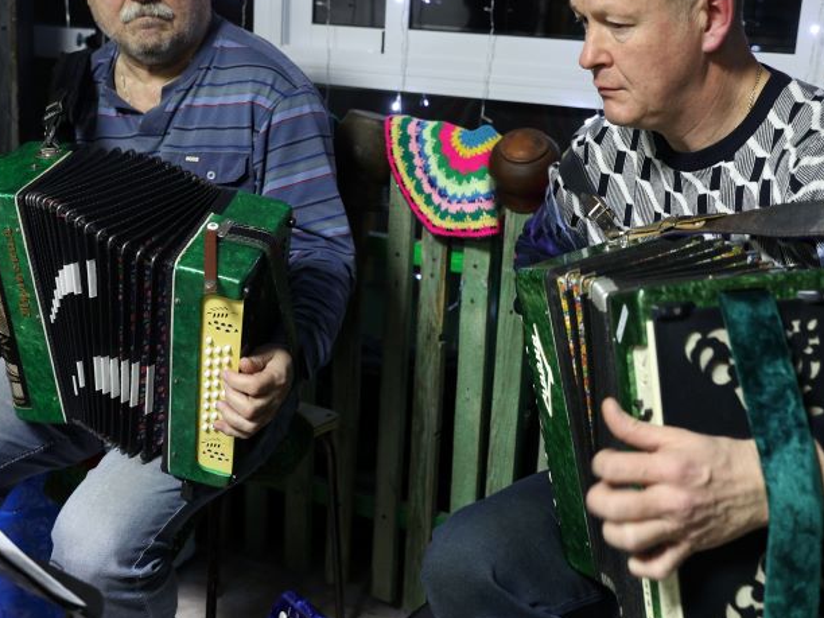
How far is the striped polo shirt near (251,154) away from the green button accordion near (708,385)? 3.5 ft
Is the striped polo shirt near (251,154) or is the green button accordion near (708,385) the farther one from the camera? The striped polo shirt
